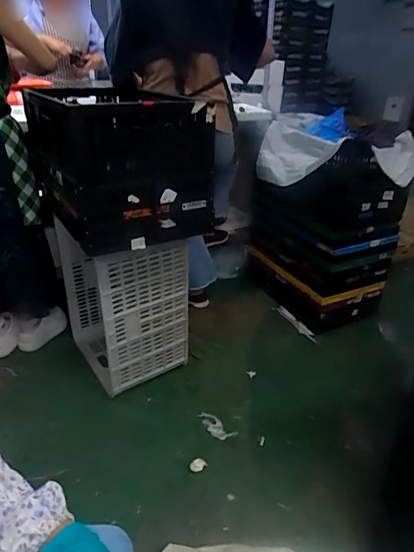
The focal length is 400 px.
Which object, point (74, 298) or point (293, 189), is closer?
point (74, 298)

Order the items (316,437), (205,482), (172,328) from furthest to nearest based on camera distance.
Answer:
(172,328) > (316,437) > (205,482)

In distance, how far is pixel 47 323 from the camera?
1886 mm

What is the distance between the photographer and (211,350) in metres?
1.782

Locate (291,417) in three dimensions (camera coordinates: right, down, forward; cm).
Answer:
(31.4, 52.1, 146.4)

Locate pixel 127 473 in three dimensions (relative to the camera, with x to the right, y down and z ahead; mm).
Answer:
(-262, 653, 1308)

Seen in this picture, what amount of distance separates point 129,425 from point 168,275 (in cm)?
58.1

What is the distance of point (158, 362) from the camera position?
1.606 meters

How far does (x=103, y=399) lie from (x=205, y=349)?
1.581 feet

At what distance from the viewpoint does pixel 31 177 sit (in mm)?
1512

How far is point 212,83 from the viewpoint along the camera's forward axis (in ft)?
6.370

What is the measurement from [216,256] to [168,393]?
1206 mm

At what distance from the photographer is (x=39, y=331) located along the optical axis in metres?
1.867

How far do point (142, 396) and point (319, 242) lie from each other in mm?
1168

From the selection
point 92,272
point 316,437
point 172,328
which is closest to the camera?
point 316,437

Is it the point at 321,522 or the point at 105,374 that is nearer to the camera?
the point at 321,522

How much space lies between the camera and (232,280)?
252.1 centimetres

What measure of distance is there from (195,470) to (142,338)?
1.634 feet

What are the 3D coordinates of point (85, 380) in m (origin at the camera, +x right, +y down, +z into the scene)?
(-0.522, 0.450, 1.706)

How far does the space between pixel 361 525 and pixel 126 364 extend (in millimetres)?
912

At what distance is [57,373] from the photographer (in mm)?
1747

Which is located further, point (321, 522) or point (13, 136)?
point (13, 136)

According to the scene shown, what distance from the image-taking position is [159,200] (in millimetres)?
1205
